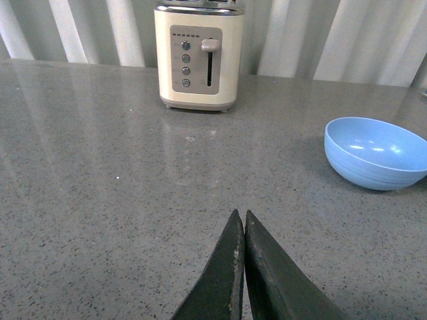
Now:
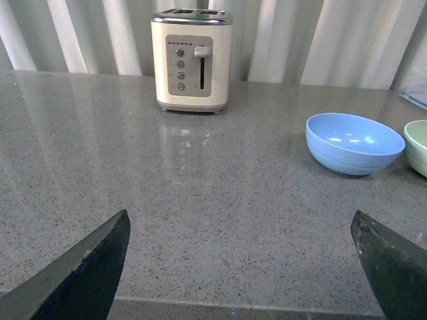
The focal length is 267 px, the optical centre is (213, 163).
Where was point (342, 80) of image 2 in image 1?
[359, 76]
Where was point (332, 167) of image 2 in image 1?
[353, 181]
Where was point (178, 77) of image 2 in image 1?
[183, 72]
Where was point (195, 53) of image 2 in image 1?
[203, 47]
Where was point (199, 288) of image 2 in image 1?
out of view
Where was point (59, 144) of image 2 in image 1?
[52, 145]
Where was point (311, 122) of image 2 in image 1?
[330, 127]
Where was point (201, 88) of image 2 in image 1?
[208, 85]
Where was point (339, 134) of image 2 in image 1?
[362, 141]
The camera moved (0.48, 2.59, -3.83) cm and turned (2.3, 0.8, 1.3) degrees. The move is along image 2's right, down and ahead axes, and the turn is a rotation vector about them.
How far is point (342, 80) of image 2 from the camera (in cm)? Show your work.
Match in image 1: (359, 76)
Lens distortion: small
With the camera's turn undone = (359, 76) rotated by (-2.3, -0.8, -1.3) degrees = (351, 85)
Shift in x = 351 - 342 = 9 px, too small to triangulate
Estimated depth ≈ 78.4 cm
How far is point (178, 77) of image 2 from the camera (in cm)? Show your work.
Match in image 1: (183, 72)
Lens distortion: small
With the camera's turn undone = (183, 72) rotated by (-2.3, -0.8, -1.3) degrees = (178, 84)
Shift in y = 84 - 77 = 7 px, too small to triangulate
Estimated depth ≈ 50.0 cm
